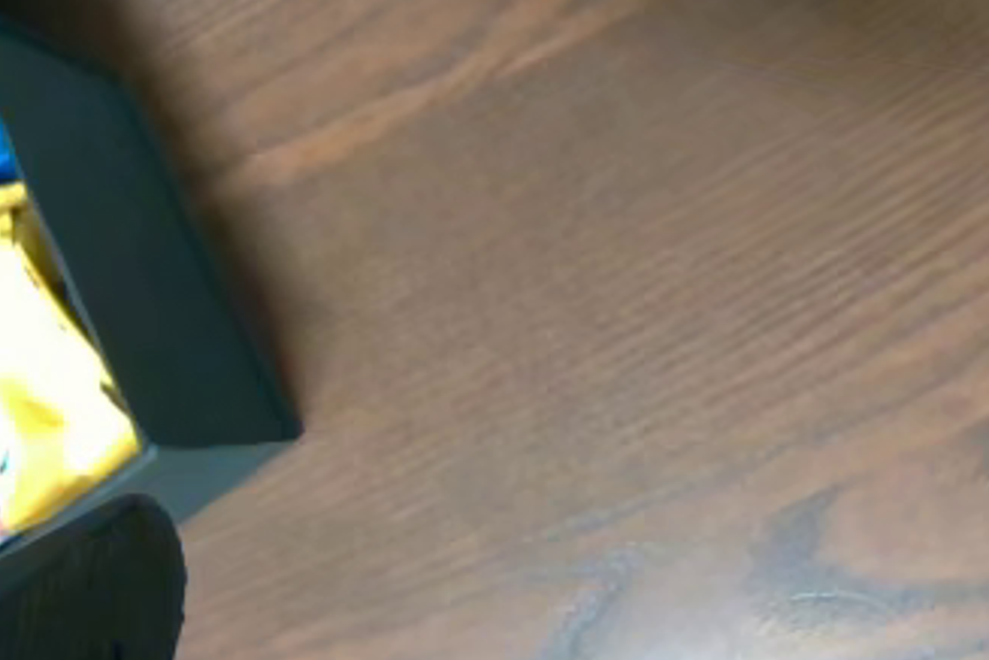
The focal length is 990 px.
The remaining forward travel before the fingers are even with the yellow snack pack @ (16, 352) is 19 cm.
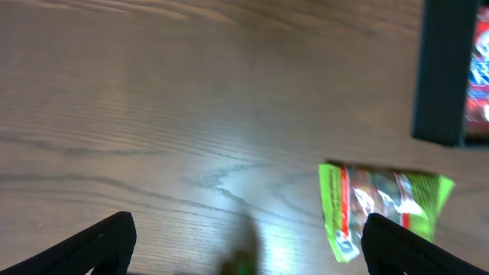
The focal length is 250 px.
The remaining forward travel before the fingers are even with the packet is 19 cm.
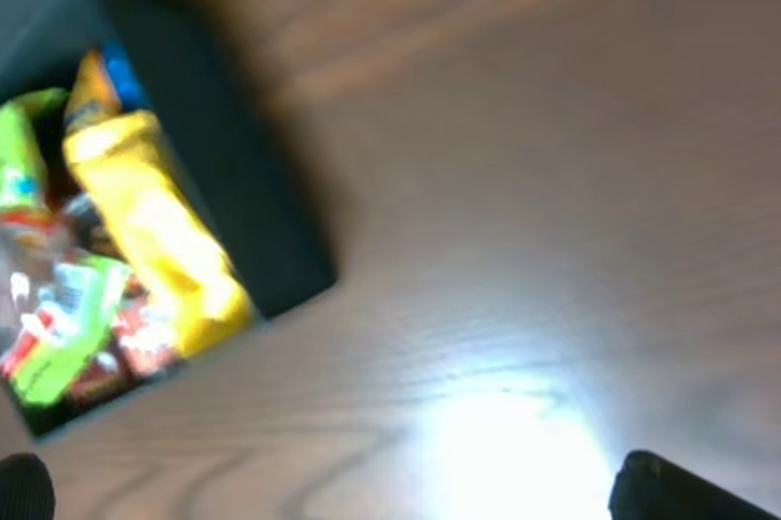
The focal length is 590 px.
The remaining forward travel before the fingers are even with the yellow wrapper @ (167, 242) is 19 cm.
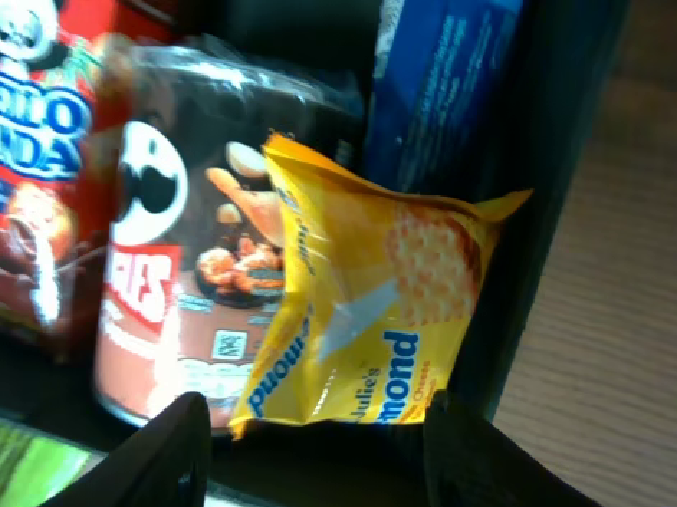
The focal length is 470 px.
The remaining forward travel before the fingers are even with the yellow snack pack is 3 cm.
